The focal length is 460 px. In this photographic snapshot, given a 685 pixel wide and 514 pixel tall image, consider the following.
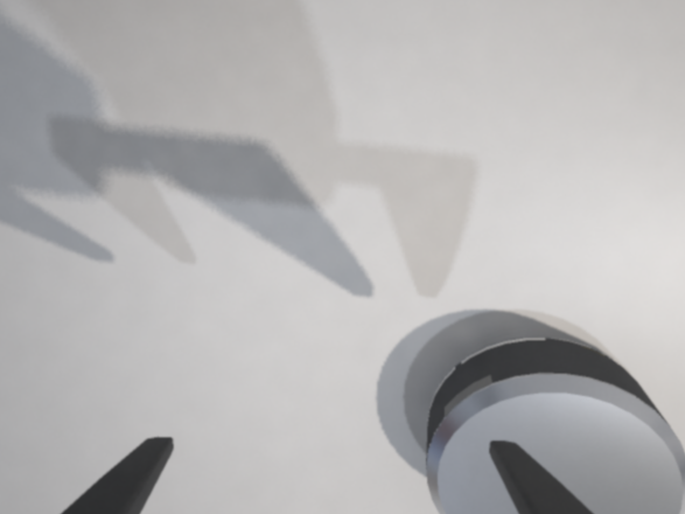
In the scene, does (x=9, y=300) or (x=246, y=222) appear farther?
(x=9, y=300)

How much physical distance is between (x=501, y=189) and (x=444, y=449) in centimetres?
9.4

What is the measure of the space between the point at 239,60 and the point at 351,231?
3.02 inches

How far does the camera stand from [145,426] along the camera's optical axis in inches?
9.23

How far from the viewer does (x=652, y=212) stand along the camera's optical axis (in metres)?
0.160

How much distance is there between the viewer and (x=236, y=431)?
0.224m

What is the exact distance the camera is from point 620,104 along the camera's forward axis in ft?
0.499

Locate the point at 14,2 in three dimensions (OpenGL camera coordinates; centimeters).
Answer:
(-13.1, 10.1, -18.2)

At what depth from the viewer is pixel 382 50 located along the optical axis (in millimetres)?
161

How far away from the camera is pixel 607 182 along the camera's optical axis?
16.0cm

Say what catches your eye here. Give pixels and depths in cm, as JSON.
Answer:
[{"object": "can", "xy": [559, 429], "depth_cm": 15.2}]

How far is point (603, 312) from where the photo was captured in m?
0.173

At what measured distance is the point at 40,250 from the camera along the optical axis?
0.215m

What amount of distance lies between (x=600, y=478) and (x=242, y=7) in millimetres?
203

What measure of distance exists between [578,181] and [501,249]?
3.4 cm

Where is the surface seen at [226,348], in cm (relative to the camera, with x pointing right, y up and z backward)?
(-5.3, -4.2, -21.0)

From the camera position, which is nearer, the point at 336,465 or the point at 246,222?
the point at 246,222

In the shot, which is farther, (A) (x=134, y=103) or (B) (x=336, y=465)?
(B) (x=336, y=465)
